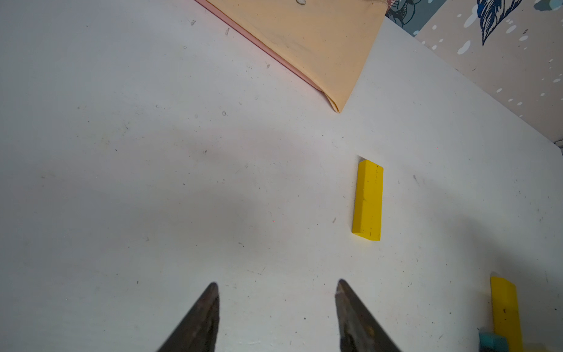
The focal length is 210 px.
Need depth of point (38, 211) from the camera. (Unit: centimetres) It's 14.5 centimetres away.
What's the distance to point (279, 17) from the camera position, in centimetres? Looks like 29.1 centimetres.
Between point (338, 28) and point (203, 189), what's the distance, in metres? approx 0.317 metres
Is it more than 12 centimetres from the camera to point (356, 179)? Yep.
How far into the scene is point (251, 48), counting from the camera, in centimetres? Close to 26.2 centimetres.
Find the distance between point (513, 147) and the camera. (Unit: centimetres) 47.6 centimetres, roughly.
